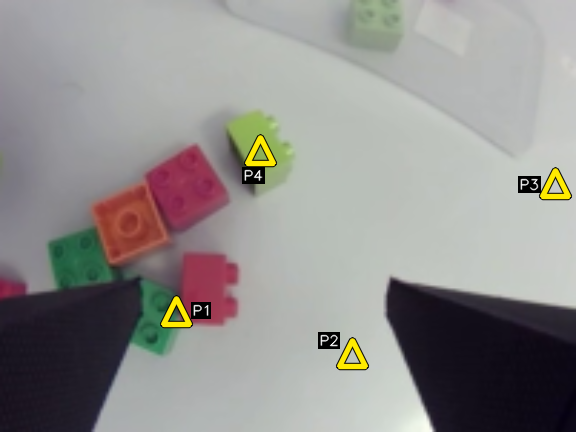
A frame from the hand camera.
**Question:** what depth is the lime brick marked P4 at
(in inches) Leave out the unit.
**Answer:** 7.3

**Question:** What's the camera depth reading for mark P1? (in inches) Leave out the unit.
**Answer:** 7.0

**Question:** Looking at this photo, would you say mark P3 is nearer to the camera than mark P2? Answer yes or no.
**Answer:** No

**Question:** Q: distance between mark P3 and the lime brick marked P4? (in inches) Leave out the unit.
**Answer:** 8.0

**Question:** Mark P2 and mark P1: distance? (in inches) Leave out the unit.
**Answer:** 3.6

